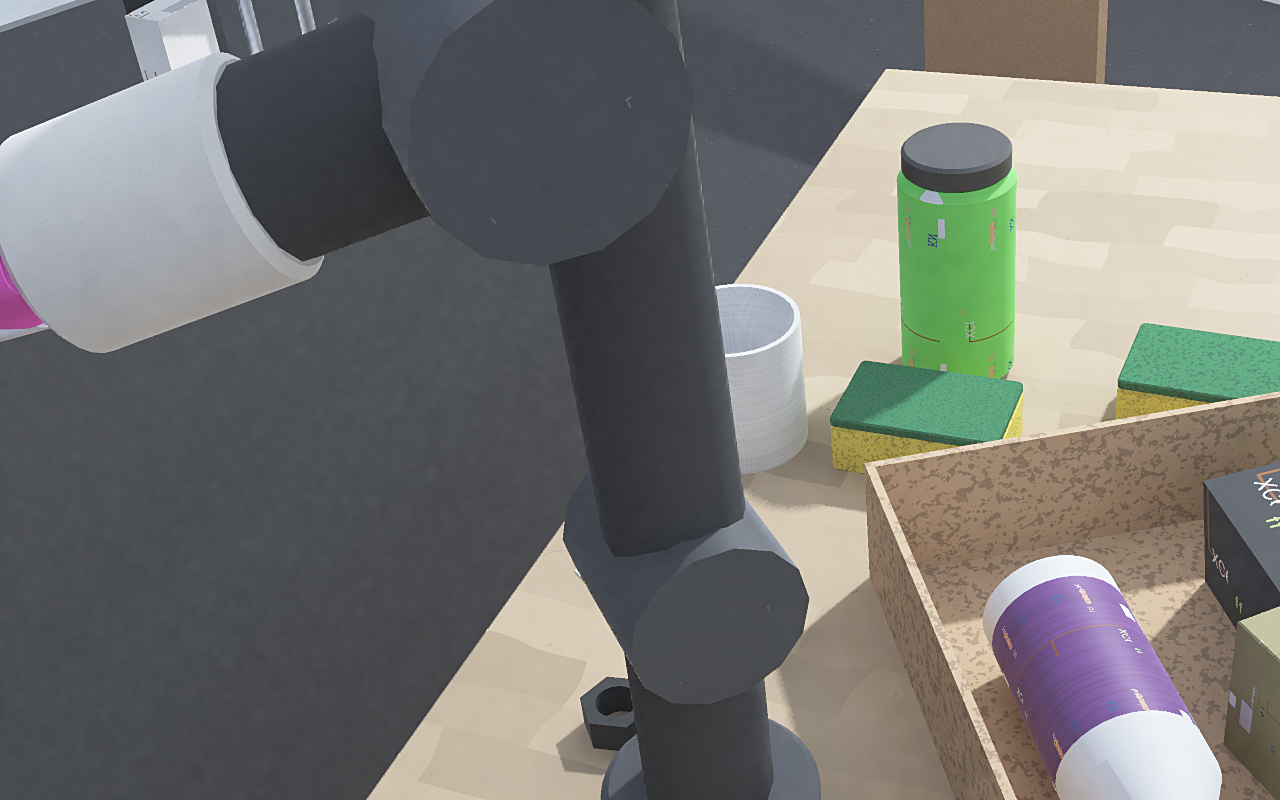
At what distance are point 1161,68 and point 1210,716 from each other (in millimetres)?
2692

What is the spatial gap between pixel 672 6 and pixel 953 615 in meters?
0.43

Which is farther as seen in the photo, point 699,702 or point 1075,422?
point 1075,422

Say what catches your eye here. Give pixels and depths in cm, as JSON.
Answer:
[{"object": "jar", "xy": [957, 249], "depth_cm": 97.5}, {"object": "sponge", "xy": [919, 413], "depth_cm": 96.0}]

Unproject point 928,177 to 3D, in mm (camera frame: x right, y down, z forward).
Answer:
(161, -124, 959)

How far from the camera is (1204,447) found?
0.88 m

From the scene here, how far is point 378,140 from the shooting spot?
1.424ft

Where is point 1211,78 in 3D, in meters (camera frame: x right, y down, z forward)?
(1.066, -0.600, 3.211)

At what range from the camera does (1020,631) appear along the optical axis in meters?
0.78

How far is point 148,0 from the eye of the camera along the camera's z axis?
292.9cm

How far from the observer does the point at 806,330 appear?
43.76 inches

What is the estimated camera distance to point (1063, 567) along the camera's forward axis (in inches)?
31.26

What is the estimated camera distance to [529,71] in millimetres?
410

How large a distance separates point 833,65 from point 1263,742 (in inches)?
111.15

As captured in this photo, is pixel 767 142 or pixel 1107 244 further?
pixel 767 142

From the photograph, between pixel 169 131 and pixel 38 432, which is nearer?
pixel 169 131

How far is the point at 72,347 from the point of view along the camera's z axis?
2.910ft

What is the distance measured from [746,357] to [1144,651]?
287mm
